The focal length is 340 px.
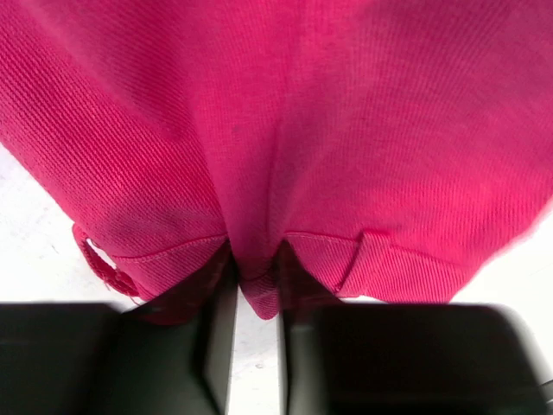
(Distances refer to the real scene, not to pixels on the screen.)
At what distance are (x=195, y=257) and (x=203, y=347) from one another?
59mm

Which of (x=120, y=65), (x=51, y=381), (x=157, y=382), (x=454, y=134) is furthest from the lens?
(x=454, y=134)

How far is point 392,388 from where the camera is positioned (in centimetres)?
3.0

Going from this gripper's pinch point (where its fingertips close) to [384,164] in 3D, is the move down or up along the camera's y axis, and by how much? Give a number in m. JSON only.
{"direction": "up", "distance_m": 0.034}

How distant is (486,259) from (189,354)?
138 millimetres

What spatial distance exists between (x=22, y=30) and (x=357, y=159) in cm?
11.5

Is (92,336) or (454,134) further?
(454,134)

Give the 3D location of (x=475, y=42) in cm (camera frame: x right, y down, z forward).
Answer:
(6.4, -5.3, 10.5)

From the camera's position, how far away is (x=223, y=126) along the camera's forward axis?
0.11 metres

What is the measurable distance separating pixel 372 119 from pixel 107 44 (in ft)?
0.28

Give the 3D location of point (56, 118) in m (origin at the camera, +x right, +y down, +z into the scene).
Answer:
(-0.070, -0.030, 0.110)

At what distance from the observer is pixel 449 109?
0.12 m

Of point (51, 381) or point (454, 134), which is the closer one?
point (51, 381)

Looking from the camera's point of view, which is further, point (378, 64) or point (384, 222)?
point (384, 222)

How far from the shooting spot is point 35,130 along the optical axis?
11.0 cm

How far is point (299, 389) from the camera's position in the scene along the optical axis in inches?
2.23

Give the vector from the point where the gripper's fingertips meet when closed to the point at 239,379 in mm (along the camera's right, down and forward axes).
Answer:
(-13, 86, 56)

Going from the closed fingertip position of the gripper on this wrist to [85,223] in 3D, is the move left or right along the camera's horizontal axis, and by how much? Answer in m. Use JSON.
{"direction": "left", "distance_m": 0.064}

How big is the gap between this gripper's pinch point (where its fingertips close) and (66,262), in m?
0.09

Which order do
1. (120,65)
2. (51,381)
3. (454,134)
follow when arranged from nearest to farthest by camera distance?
(51,381)
(120,65)
(454,134)

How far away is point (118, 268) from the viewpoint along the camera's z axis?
0.458 ft

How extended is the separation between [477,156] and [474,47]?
4.1cm

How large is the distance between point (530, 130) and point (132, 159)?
143mm

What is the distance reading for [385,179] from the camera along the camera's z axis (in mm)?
129

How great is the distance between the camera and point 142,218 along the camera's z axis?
127mm

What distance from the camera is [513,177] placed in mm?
131

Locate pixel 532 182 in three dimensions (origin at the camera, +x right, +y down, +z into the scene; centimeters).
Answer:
(10.2, -1.1, 13.1)
